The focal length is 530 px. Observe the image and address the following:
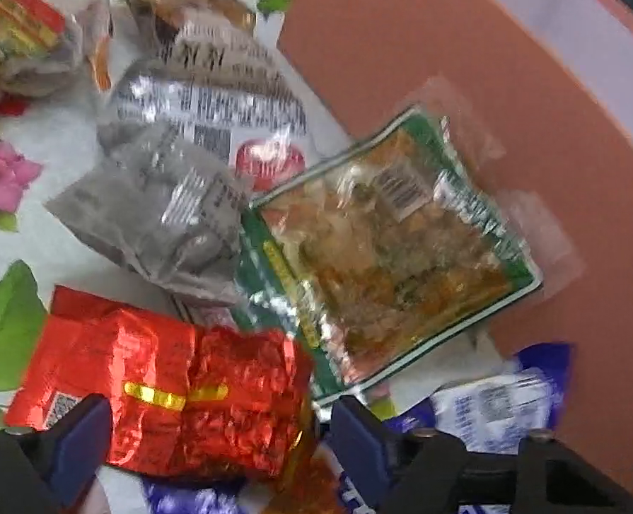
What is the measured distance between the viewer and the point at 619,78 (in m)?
0.413

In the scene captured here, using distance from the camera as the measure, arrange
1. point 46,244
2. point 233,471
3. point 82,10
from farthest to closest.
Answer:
point 82,10
point 46,244
point 233,471

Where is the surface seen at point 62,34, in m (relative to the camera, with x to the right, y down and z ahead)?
(-0.106, -0.100, 0.198)

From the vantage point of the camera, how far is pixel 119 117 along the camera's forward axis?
21.5 centimetres

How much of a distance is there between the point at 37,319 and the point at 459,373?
0.177m

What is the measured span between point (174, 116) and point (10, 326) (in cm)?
12.0

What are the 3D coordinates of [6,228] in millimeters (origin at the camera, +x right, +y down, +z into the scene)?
(-122, -13, 185)

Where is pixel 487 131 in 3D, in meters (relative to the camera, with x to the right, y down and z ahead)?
(0.077, -0.055, 0.221)

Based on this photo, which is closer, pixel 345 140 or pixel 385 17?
pixel 385 17

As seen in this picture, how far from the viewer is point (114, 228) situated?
15.9cm

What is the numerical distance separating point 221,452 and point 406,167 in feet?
0.456

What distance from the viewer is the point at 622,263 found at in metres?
0.183

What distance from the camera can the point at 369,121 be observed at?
0.923 ft

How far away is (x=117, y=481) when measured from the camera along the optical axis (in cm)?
15.1

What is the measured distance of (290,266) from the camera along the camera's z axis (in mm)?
225

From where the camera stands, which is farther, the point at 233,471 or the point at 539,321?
the point at 539,321

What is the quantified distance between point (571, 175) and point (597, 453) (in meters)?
0.122

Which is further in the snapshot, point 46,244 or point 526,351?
point 526,351

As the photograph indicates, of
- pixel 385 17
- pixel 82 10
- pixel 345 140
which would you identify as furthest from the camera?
pixel 345 140

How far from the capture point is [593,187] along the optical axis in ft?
0.612

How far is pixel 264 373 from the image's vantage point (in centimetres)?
17.1

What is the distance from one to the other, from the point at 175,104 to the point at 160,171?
77 mm

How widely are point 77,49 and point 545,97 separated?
0.672ft
